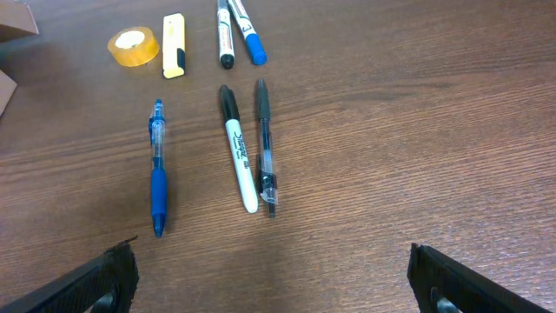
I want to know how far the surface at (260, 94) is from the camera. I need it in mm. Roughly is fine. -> 267 mm
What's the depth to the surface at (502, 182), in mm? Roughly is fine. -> 194 mm
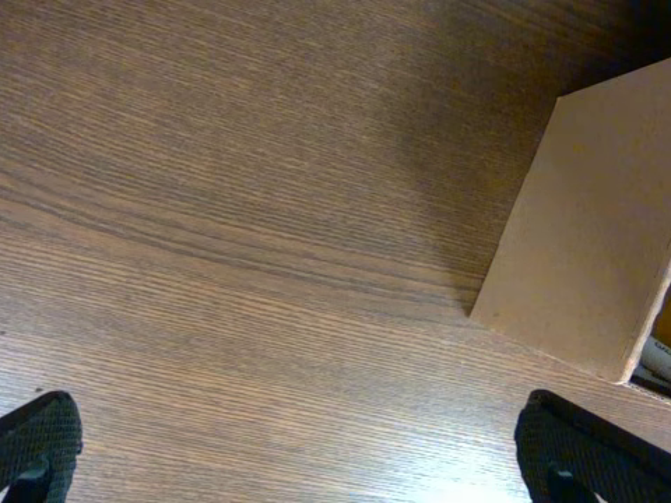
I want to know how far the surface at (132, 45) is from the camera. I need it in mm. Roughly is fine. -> 212 mm
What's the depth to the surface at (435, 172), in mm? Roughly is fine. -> 248 mm
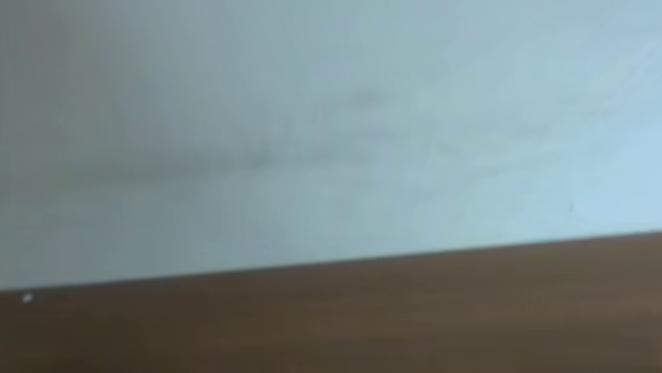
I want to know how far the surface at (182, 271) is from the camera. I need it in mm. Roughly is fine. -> 689 mm
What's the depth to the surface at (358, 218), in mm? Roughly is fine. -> 647 mm
